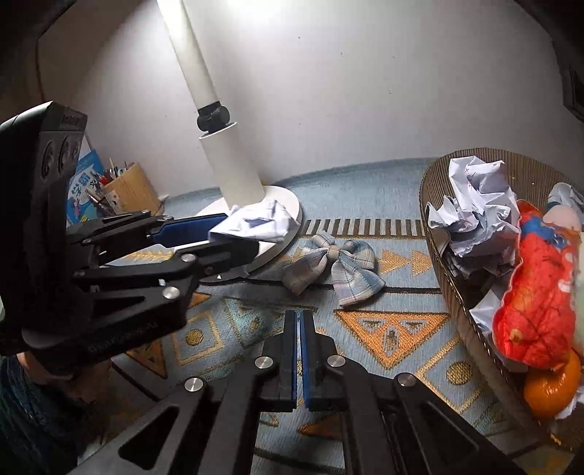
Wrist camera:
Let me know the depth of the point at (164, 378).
About 144 mm
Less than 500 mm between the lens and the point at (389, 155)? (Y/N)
Y
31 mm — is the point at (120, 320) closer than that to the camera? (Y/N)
N
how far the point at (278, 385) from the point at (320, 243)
About 149 mm
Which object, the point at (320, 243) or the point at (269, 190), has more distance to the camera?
The point at (269, 190)
